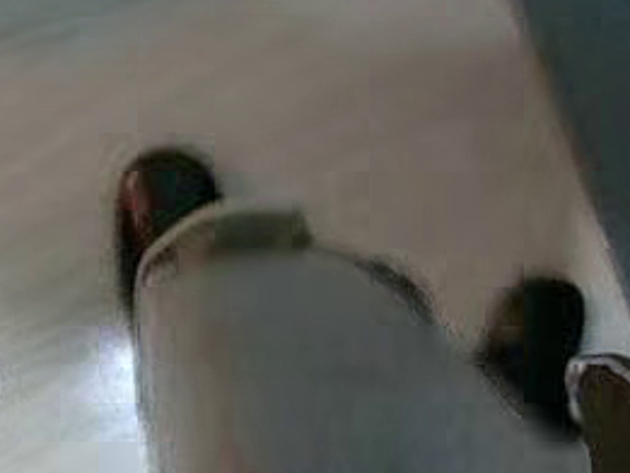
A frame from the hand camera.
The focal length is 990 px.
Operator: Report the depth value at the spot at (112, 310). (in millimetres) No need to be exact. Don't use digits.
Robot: Five hundred ninety-one millimetres
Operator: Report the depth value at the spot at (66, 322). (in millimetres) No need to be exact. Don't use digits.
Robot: Five hundred eighty-three millimetres
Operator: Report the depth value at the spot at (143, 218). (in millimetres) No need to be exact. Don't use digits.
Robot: Five hundred fifty-nine millimetres
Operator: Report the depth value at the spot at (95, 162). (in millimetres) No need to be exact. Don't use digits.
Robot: Five hundred eighty-two millimetres
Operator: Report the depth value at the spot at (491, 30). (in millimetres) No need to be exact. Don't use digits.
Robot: Six hundred twenty-nine millimetres
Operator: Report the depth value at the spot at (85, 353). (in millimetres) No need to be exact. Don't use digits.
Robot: Five hundred eighty-eight millimetres
